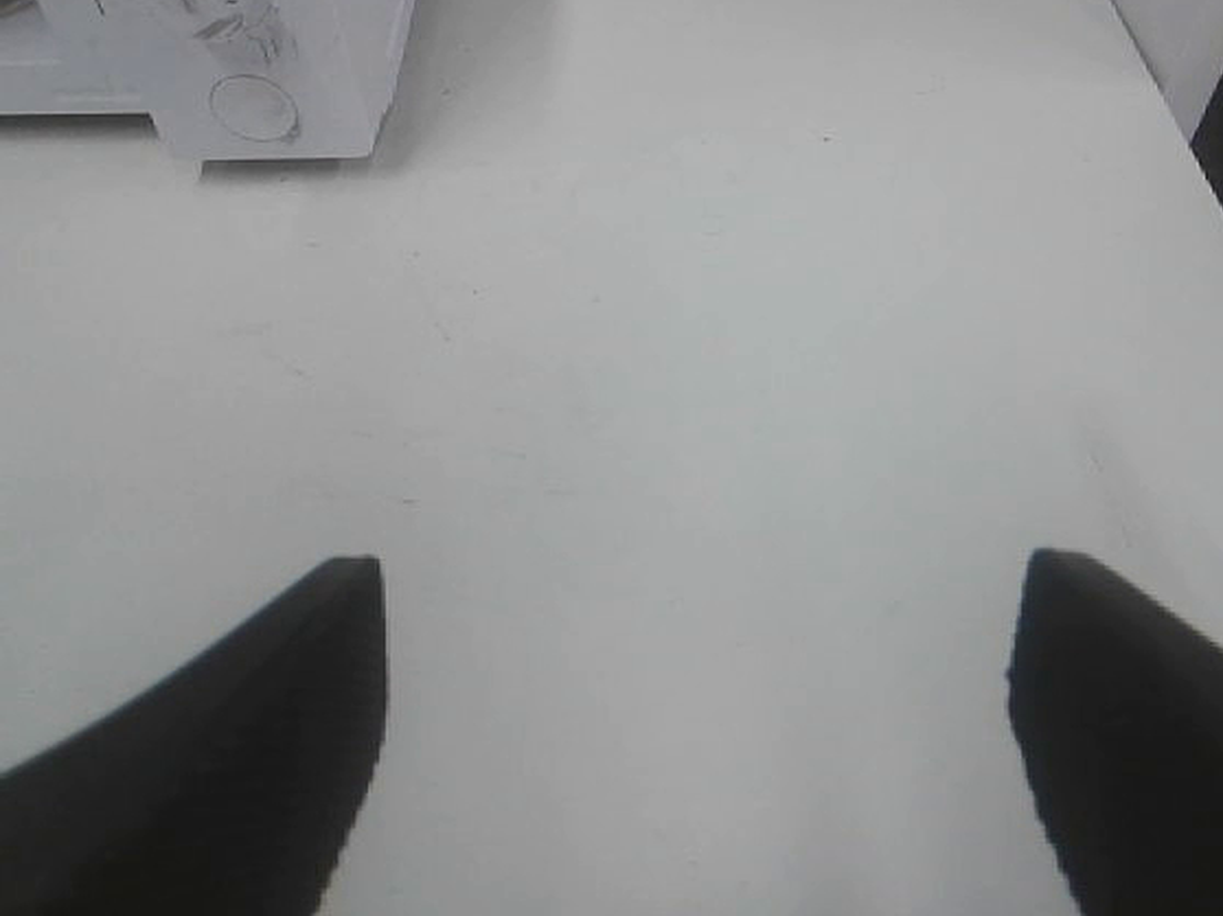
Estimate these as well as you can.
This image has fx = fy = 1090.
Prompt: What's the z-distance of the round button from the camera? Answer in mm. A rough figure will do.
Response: 486 millimetres

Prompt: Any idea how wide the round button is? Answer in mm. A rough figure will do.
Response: 37 millimetres

